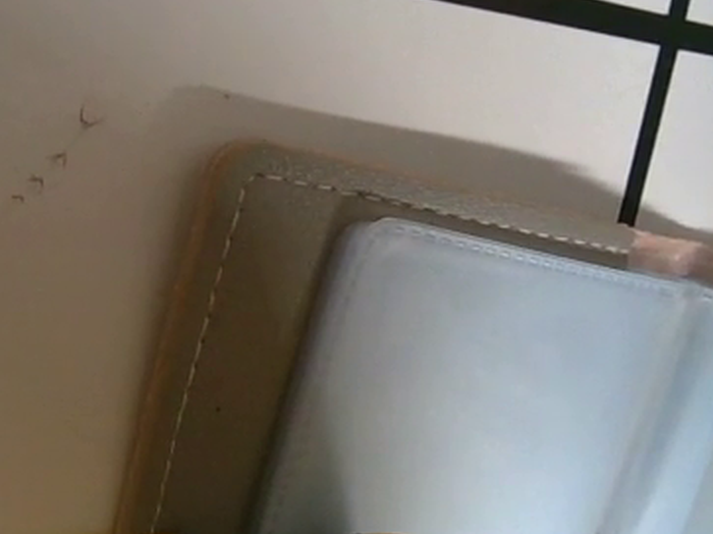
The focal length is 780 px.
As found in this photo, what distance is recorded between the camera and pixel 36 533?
81 mm

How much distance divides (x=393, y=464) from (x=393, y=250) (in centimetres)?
2.7

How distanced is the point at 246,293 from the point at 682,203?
0.07 meters

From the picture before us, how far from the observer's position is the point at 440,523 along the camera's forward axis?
0.338 ft

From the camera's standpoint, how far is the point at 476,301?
95 millimetres

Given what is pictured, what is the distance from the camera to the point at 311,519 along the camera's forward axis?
93 mm

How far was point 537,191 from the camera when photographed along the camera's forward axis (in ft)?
0.35

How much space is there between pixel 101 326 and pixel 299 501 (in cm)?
3.2

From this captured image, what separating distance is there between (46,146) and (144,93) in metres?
0.01

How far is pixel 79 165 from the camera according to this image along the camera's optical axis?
0.242 ft

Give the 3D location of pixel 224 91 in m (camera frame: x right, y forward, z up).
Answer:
(-0.014, 0.080, 0.018)

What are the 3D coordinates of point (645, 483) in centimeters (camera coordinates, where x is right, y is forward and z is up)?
(4.4, 12.3, -3.3)

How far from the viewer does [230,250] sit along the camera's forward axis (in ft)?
0.27

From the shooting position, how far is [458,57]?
3.73 inches

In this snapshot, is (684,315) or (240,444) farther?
(684,315)

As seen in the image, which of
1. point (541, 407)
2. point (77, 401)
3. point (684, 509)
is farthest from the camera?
point (684, 509)

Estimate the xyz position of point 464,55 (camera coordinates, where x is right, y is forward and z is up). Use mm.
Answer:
(13, 95, 25)

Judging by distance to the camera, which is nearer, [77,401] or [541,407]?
[77,401]

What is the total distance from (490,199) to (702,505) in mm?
70

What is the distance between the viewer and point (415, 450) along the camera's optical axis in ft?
0.32

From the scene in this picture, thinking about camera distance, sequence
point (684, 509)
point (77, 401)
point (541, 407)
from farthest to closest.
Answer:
point (684, 509) > point (541, 407) > point (77, 401)
